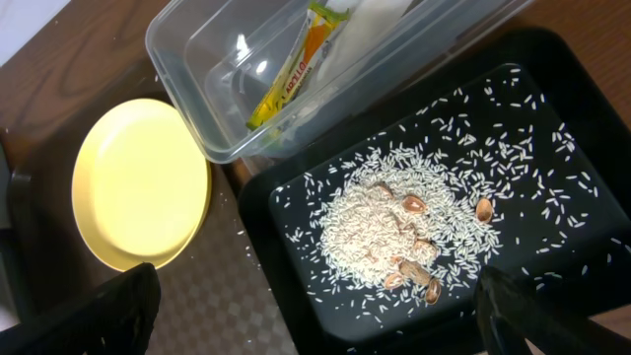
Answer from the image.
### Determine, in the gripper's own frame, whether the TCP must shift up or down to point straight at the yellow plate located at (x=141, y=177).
Down.

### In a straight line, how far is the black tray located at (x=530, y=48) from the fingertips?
10.2 in.

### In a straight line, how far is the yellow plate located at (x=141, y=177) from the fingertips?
12.9 in.

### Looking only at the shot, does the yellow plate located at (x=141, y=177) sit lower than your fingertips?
No.

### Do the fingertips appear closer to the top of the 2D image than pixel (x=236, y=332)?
Yes.

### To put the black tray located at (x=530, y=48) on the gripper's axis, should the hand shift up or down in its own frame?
Up.

